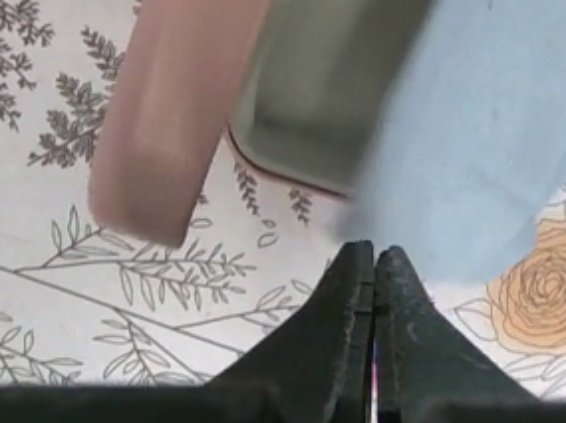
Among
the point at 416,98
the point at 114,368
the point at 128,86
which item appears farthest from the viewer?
the point at 114,368

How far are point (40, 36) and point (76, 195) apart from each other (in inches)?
1.47

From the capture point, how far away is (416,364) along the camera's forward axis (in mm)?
88

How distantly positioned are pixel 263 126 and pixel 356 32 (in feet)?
0.103

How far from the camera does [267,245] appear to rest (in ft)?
0.647

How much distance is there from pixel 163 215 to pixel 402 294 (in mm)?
37

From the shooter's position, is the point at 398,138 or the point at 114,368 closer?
the point at 398,138

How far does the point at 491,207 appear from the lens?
0.623 feet

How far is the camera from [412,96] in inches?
7.07

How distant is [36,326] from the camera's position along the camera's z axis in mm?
198

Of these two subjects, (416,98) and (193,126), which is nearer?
(193,126)

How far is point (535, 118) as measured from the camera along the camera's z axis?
0.182 metres

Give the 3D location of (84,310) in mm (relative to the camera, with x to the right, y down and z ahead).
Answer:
(-48, 24, 198)

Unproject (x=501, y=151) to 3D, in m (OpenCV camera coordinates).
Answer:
(0.053, -0.015, 0.184)

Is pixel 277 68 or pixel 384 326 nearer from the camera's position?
pixel 384 326

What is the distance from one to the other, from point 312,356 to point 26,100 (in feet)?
0.379

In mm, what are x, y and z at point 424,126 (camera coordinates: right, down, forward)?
(33, -20, 179)

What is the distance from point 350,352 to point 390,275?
0.034 m

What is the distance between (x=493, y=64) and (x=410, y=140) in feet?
0.087

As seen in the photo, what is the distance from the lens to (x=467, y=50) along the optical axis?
6.87 inches

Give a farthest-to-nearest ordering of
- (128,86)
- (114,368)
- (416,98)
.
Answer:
(114,368) > (416,98) > (128,86)

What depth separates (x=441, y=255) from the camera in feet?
0.628

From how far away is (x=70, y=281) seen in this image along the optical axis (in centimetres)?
19.5
